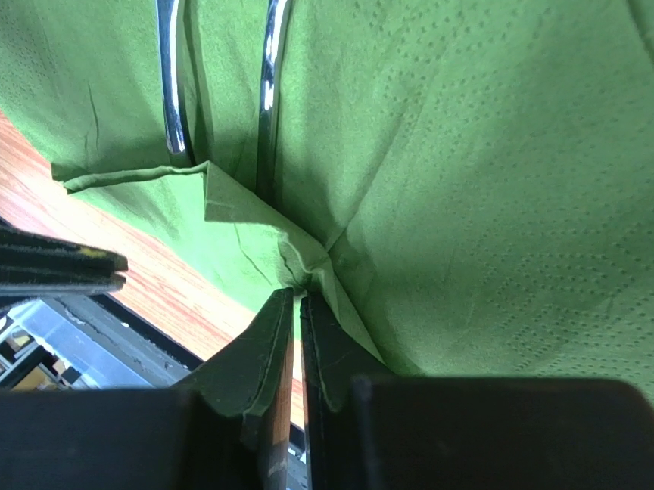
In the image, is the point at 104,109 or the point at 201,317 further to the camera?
the point at 201,317

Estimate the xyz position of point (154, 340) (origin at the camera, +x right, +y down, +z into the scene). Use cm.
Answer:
(-12.4, 6.9, 34.3)

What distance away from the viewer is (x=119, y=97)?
13.2 cm

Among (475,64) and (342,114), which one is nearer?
(475,64)

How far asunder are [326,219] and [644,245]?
6.3 centimetres

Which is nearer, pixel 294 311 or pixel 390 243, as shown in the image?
pixel 390 243

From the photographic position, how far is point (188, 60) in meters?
0.104

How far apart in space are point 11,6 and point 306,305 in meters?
0.117

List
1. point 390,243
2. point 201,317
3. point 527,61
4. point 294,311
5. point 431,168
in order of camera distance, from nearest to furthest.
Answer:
point 527,61 → point 431,168 → point 390,243 → point 294,311 → point 201,317

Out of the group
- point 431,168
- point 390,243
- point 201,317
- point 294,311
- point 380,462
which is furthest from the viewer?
point 201,317

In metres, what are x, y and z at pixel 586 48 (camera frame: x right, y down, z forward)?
(0.032, -0.025, 0.063)

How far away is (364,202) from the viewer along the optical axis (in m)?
0.105

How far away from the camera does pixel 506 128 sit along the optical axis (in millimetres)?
75

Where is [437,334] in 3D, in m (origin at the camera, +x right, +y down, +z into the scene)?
(0.027, 0.022, 0.122)

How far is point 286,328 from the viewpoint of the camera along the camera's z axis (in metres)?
0.115

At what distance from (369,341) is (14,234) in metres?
0.102

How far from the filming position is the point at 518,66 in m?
0.068

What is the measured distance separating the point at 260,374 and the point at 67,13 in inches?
4.09

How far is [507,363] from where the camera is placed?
0.114 meters

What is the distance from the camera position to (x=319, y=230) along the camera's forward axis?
121mm

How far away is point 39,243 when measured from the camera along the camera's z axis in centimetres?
13.2

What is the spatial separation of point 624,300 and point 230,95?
0.086 metres

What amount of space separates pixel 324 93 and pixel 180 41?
0.113 feet
